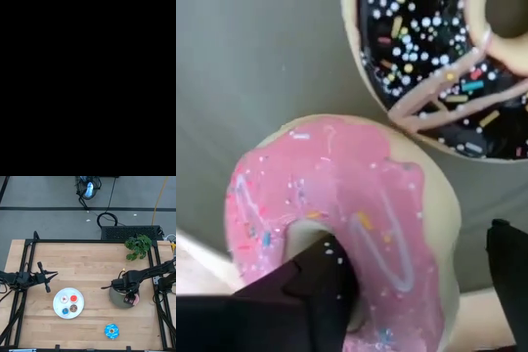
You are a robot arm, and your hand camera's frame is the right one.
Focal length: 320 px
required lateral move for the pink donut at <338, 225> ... left
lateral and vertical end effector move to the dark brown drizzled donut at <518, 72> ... 1.8 cm right, 5.3 cm up
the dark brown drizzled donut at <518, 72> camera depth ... 7.1 cm
